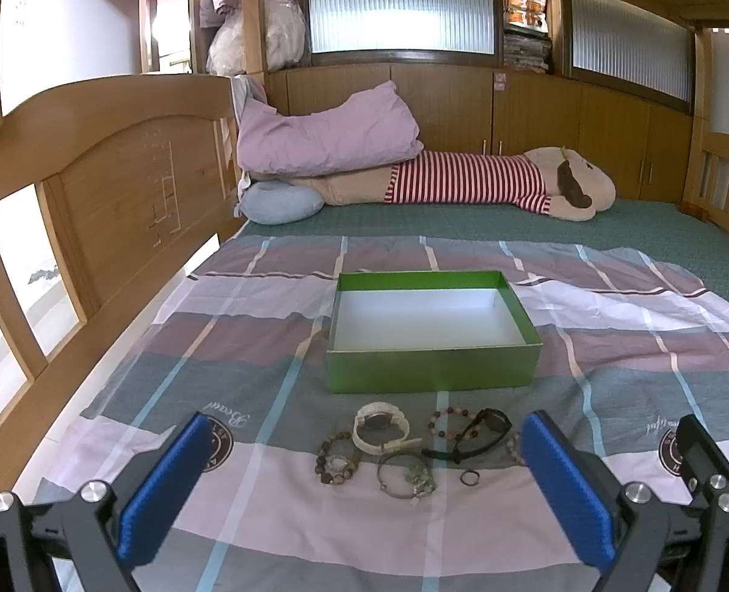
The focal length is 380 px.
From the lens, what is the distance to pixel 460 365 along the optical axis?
44.8cm

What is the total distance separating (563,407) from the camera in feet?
1.397

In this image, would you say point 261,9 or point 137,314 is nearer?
point 137,314

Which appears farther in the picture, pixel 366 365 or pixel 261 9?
pixel 261 9

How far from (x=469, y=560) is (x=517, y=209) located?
42.01 inches

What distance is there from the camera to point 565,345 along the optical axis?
52.7 centimetres

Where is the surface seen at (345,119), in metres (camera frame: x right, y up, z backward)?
(-0.056, 0.529, -1.036)

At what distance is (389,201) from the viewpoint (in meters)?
1.150

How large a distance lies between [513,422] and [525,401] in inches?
1.67

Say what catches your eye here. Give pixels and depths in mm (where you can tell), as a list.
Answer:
- purple pillow (328, 132): 1015 mm
- brown bead bracelet (336, 460)
- metal bangle (406, 474)
- striped plush toy (487, 187): 1126 mm
- small dark ring (469, 477)
- black watch (478, 434): 408 mm

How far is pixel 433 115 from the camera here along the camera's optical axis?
124.7cm

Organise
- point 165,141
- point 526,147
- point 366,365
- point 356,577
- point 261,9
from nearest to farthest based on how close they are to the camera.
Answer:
point 356,577
point 366,365
point 165,141
point 261,9
point 526,147

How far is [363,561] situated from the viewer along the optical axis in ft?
0.926

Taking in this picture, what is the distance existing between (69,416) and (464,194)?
3.817ft

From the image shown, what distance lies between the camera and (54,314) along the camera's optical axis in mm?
422

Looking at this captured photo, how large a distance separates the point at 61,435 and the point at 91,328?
176 millimetres

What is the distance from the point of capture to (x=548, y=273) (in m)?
0.732

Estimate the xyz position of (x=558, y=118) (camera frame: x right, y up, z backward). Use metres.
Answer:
(0.752, 0.696, -1.205)
